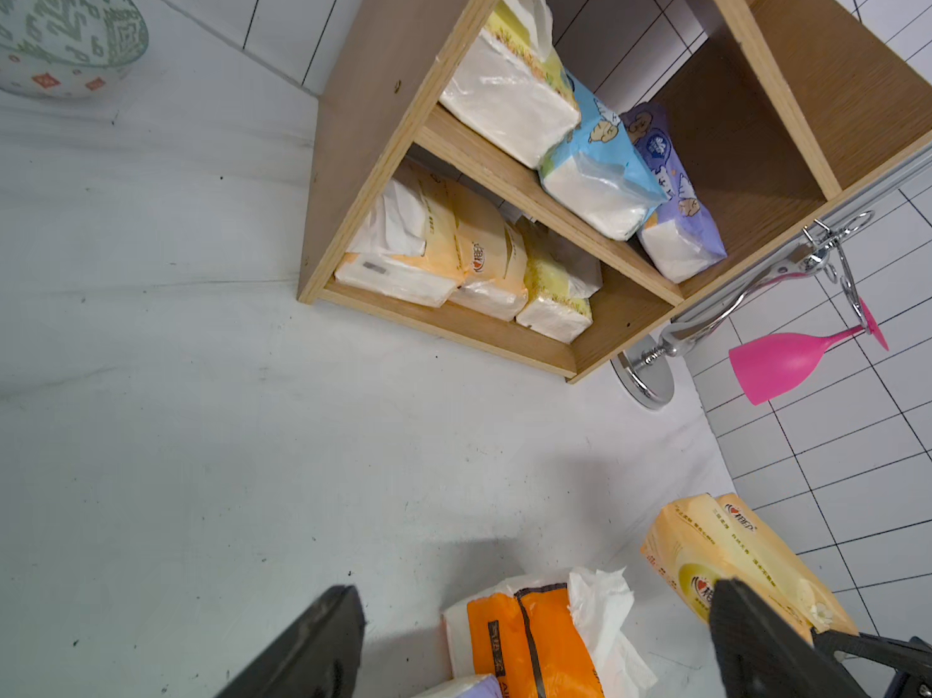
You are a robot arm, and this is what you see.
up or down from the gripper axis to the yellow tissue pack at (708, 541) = down
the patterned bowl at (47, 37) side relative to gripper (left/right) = left
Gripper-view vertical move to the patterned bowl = up
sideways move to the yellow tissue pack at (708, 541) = right by 14.2 cm
